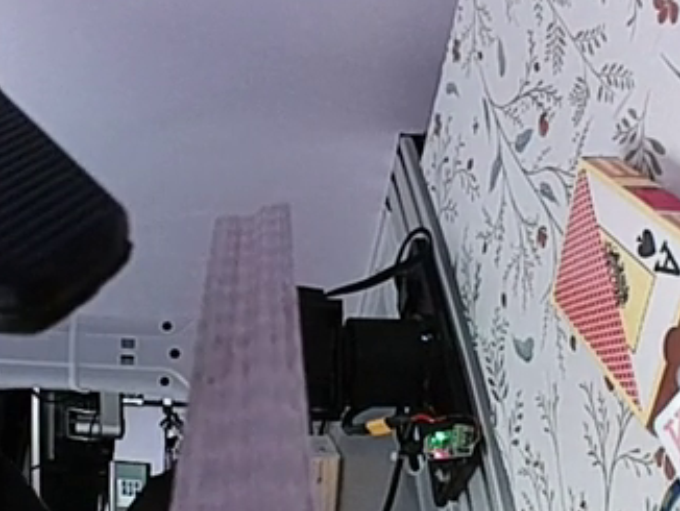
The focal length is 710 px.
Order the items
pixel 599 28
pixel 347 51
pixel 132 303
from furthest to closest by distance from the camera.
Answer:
pixel 132 303
pixel 347 51
pixel 599 28

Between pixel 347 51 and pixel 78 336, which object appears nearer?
pixel 78 336

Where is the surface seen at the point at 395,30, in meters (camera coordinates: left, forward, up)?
(-0.048, 0.559, 0.182)

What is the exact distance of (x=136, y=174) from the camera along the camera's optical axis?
25.02 inches

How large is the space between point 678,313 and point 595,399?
98mm

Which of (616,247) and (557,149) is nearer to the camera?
(616,247)

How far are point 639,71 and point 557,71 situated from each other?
74mm

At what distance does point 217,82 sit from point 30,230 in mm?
541

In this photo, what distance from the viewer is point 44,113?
0.58 metres

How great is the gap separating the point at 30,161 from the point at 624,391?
22.0 centimetres

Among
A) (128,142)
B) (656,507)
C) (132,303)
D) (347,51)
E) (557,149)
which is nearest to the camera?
(656,507)

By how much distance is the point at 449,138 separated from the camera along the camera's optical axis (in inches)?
19.69

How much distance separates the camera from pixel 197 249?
70.5cm

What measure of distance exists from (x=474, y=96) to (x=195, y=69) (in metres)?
0.24

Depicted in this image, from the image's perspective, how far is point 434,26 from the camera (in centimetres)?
56.0

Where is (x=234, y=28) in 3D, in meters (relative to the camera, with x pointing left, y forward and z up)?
(0.080, 0.545, 0.182)

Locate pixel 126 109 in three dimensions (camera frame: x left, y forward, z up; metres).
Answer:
(0.181, 0.584, 0.127)

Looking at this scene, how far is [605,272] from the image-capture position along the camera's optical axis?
9.77 inches

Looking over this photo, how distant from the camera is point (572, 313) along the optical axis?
27.6 centimetres

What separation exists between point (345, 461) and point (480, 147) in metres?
0.48

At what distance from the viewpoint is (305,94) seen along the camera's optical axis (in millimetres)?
595

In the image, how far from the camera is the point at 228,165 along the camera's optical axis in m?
0.64

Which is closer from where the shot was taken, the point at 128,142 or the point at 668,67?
the point at 668,67
